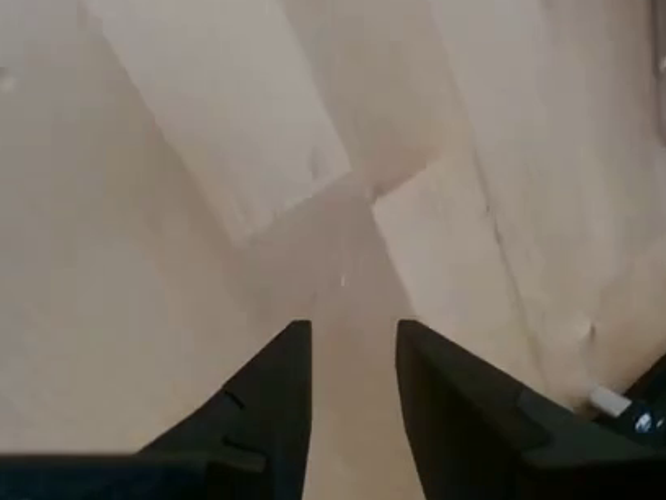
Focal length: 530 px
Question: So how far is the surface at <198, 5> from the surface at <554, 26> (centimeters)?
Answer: ~13.4 cm

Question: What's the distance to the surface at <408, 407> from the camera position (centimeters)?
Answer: ~10.0 cm

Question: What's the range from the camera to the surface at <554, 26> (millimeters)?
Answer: ~201 mm

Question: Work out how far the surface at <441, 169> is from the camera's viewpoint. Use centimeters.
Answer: ~19.4 cm

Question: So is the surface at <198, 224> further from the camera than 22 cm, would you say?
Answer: No

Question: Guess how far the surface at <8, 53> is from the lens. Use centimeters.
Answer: ~12.4 cm

